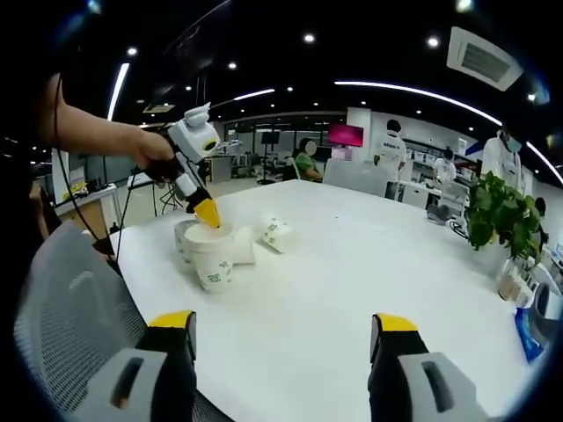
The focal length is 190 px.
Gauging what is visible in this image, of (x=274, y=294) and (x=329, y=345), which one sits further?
(x=274, y=294)

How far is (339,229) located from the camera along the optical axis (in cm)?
54.0

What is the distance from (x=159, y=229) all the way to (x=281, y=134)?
512.6cm

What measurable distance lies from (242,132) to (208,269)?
18.431ft

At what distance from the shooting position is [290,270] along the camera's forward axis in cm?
34.6

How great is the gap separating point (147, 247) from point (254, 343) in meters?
0.366

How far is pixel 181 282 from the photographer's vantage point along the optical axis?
0.940ft

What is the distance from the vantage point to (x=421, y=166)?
11.358ft

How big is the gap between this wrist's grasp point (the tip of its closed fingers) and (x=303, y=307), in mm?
150

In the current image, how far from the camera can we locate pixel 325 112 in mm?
4420

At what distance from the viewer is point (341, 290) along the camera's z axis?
295 mm

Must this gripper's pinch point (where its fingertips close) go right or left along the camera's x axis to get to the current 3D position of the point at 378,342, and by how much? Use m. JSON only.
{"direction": "right", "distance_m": 0.037}

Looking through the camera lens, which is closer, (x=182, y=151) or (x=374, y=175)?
(x=182, y=151)

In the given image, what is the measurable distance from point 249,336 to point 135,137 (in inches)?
13.65

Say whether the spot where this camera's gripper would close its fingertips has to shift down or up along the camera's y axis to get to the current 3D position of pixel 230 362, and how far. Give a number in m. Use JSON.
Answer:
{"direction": "down", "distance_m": 0.101}

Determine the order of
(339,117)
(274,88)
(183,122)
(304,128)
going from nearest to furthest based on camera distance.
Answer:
(183,122), (274,88), (339,117), (304,128)

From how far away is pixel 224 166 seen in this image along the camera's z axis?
4.770 m

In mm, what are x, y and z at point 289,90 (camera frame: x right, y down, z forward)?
(188, -3116, 3444)

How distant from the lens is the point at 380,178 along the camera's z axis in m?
1.031

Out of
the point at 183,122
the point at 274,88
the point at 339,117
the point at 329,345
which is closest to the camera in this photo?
the point at 329,345

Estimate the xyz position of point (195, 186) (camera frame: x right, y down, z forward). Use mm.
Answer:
(-126, -58, 249)

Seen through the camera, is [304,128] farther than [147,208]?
Yes

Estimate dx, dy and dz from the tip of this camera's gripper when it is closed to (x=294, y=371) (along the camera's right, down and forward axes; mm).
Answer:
(3, 107, 34)

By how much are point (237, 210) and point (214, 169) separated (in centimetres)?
453.4

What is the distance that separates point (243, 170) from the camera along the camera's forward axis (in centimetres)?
500.8

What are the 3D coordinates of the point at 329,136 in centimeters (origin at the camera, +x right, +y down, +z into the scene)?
(76.3, -143.8, 266.2)

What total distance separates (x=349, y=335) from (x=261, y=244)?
0.922 feet
